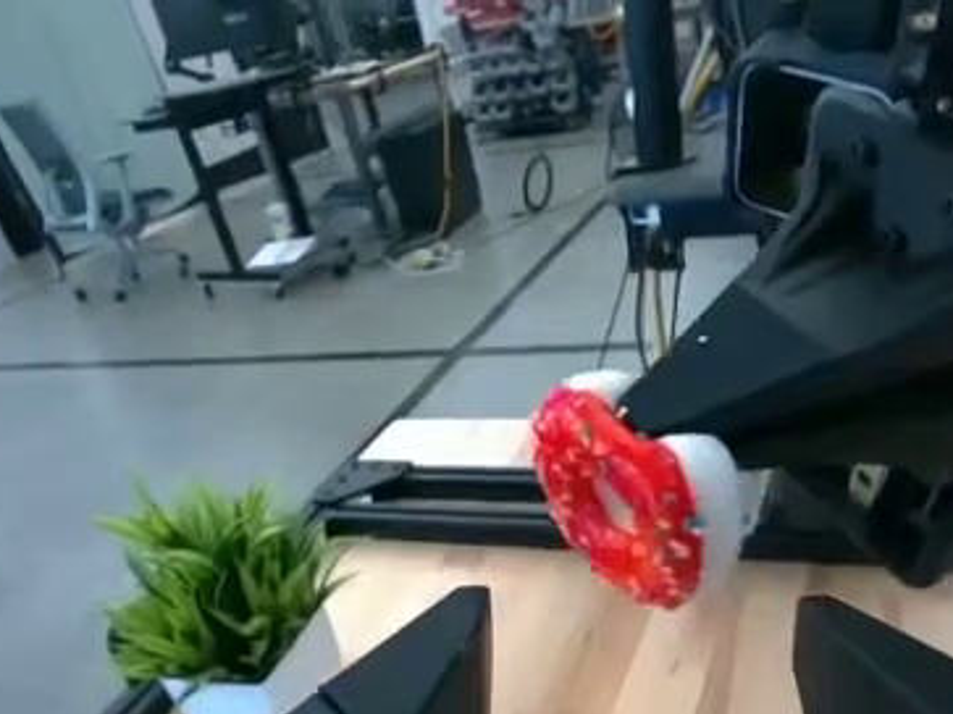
How far to the side of the end effector does the small red-frosted donut lie in meters? Use a full sentence.
The sideways correction needed to align the end effector with the small red-frosted donut is 0.003 m left.
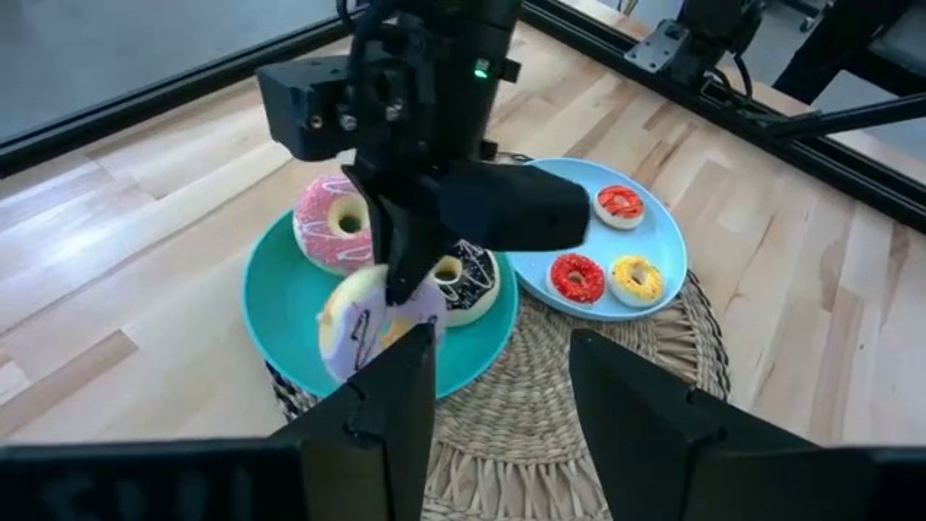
How far to the side of the end effector does the pink donut at (x=340, y=219) lie in meters? Use a full sentence.
The sideways correction needed to align the end effector with the pink donut at (x=340, y=219) is 0.104 m left.
